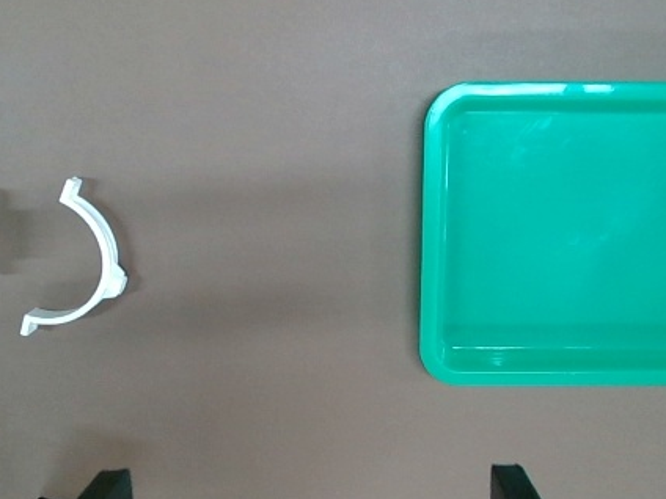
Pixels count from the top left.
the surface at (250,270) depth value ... 554 millimetres.
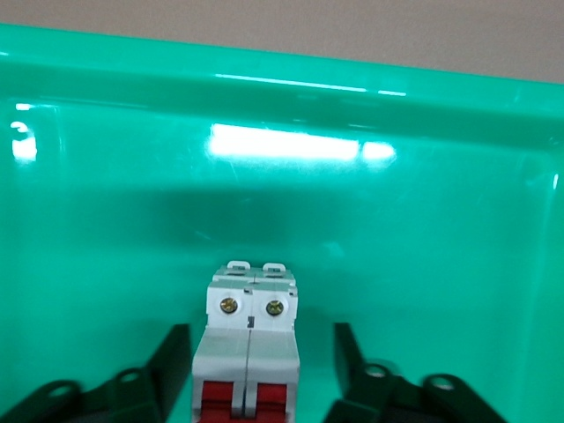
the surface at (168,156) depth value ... 166 millimetres.
